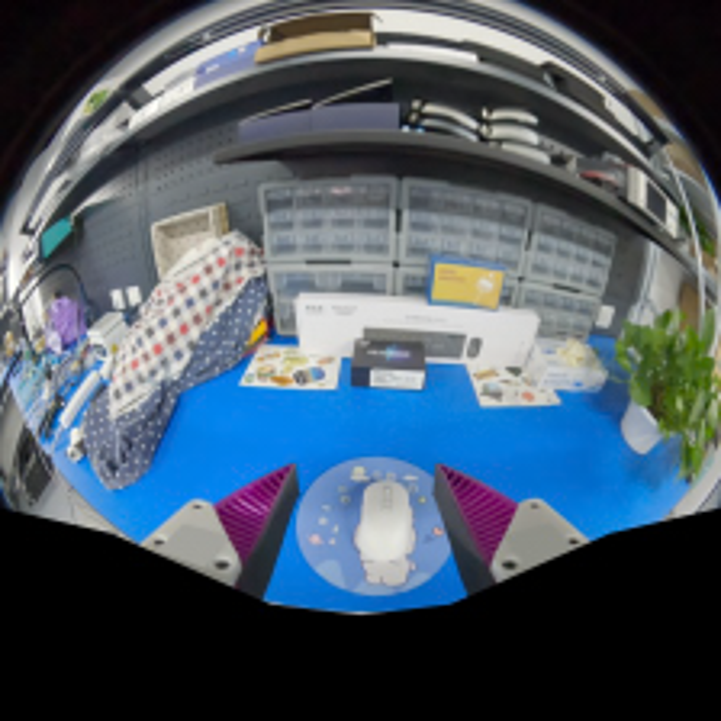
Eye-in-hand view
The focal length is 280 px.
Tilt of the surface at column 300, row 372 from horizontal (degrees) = 1
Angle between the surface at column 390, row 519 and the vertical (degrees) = 79
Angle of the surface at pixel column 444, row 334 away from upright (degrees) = 0
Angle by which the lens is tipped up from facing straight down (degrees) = 53
